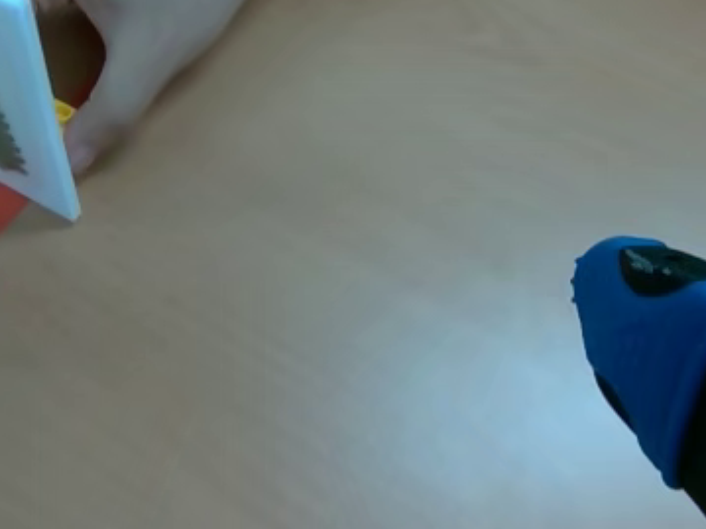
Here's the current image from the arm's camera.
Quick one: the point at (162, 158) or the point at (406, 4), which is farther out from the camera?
The point at (406, 4)

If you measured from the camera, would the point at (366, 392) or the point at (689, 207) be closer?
The point at (366, 392)

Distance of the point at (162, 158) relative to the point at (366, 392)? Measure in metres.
About 0.140 m

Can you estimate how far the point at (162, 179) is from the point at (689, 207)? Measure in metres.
About 0.245 m

